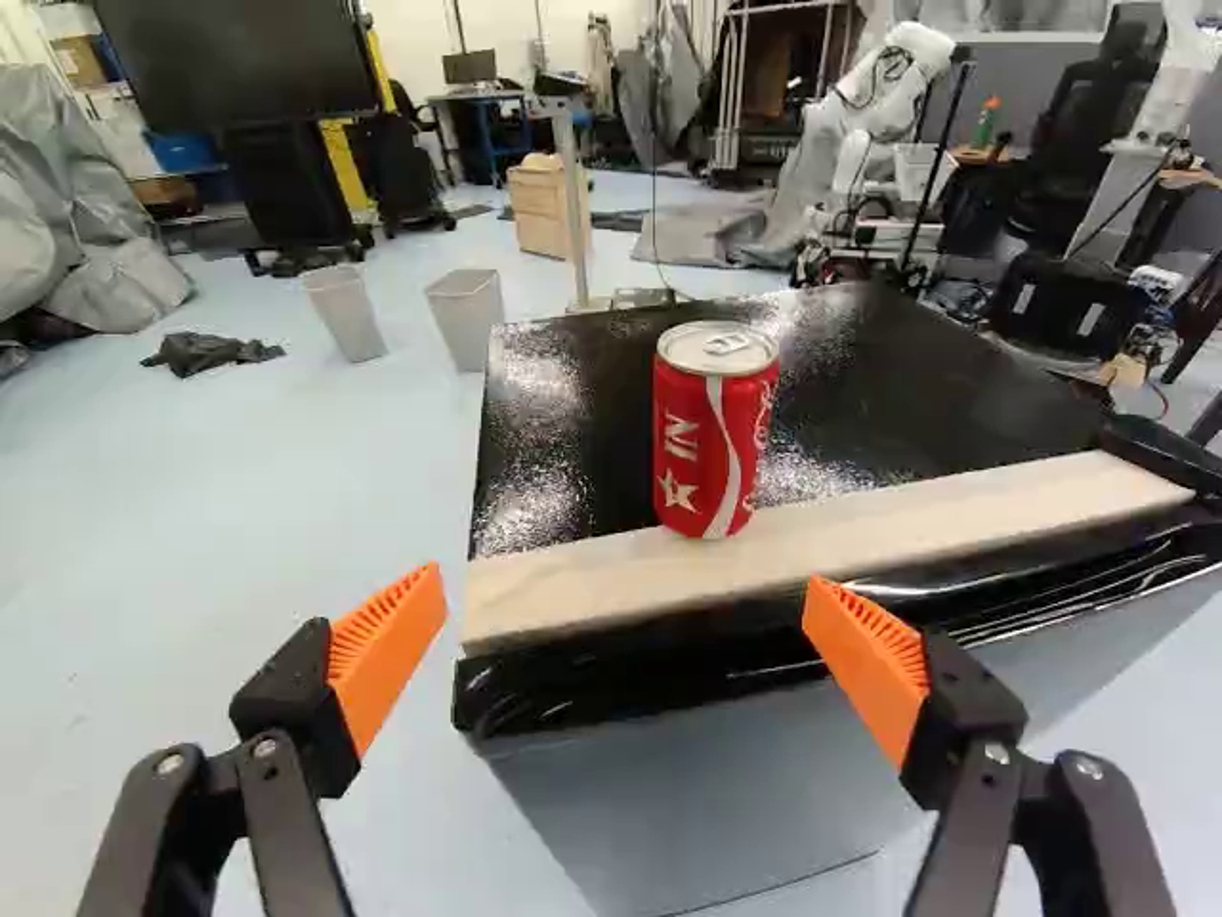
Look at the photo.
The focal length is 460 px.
The real width of the red can is roughly 0.05 m.
The overall length of the red can works out to 0.11 m.
Along the camera's viewing axis, the wood box near <537, 182> is 3.10 m out.
The depth of the black cloth near <188, 352> is 2.23 m.
The camera sees the red can at a depth of 0.19 m.
